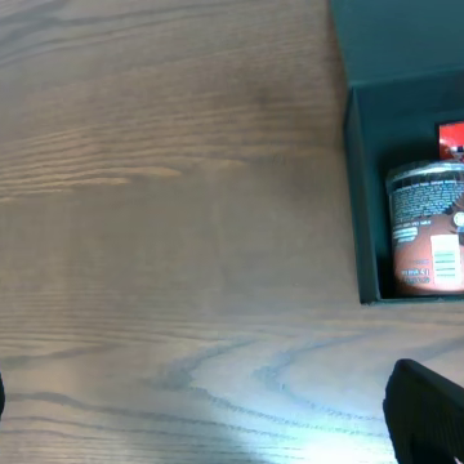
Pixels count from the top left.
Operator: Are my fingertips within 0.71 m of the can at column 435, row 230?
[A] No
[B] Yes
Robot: B
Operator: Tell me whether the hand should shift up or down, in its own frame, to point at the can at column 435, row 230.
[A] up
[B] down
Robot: B
